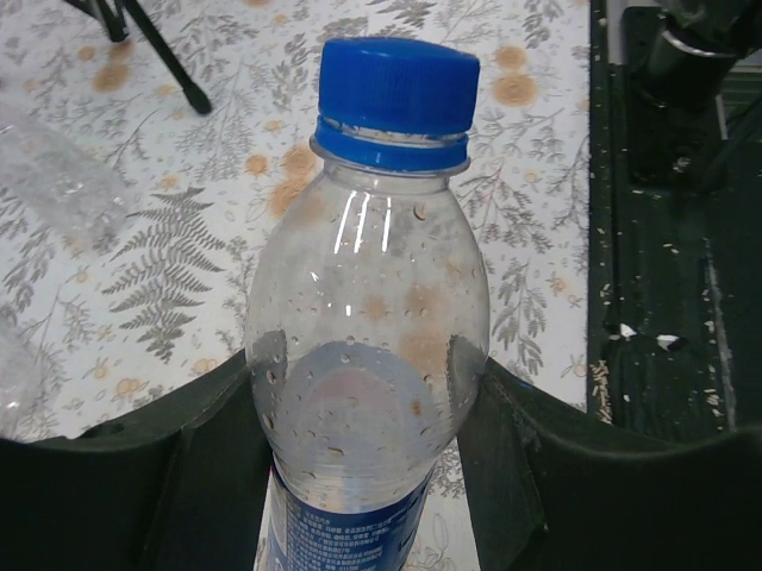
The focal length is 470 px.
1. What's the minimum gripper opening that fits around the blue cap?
The blue cap: about 0.028 metres.
